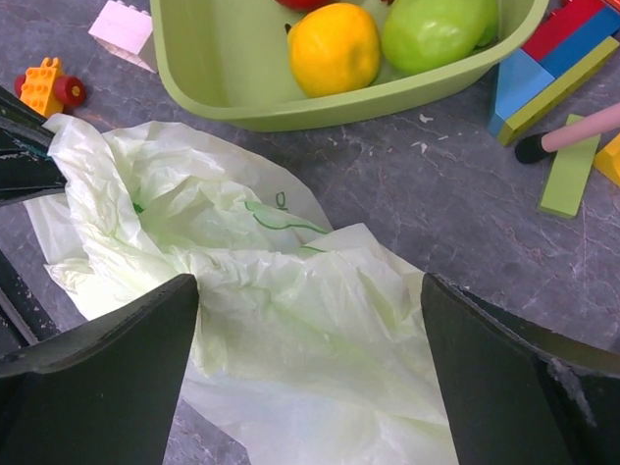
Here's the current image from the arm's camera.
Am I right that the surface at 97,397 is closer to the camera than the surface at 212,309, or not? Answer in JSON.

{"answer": true}

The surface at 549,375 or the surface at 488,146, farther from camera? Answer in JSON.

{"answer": "surface at 488,146"}

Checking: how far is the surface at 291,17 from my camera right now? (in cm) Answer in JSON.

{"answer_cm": 38.4}

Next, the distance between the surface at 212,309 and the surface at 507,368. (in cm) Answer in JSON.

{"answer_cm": 10.5}

